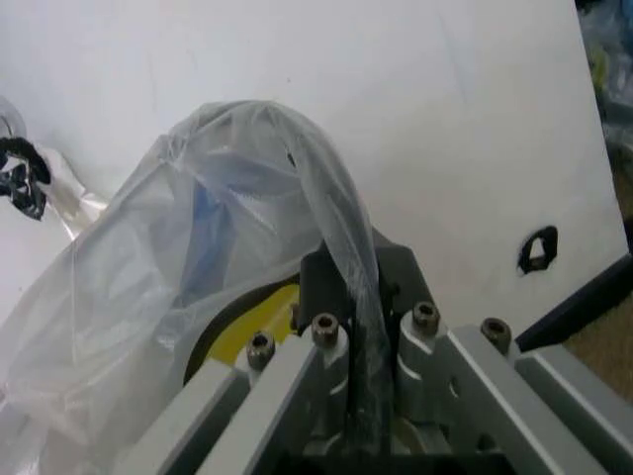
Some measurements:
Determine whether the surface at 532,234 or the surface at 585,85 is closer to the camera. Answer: The surface at 585,85
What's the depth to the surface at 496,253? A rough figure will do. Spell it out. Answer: Forty-three centimetres
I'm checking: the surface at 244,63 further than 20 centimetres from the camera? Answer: Yes
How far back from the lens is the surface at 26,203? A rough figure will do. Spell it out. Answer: Thirty-one centimetres
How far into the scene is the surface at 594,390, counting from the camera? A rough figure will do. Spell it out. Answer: Seven centimetres
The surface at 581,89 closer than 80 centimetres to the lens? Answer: Yes
